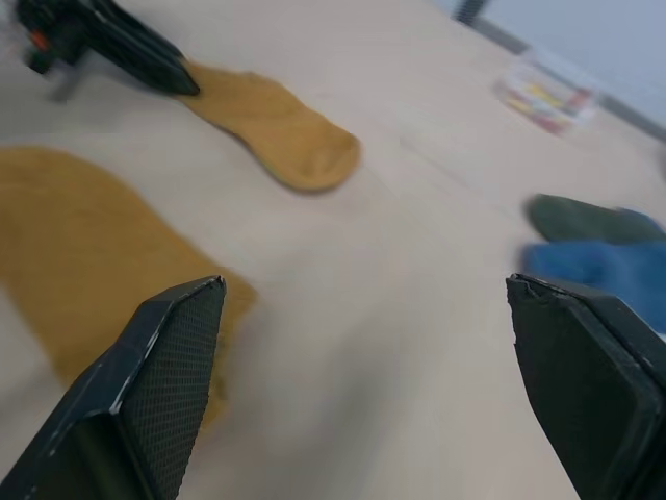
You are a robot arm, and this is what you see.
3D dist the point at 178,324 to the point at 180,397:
1.3 cm
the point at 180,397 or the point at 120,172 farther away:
the point at 120,172
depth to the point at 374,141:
33.8 cm
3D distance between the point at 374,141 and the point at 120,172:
19.4 cm
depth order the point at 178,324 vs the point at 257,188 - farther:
the point at 257,188
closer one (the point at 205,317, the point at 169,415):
the point at 169,415
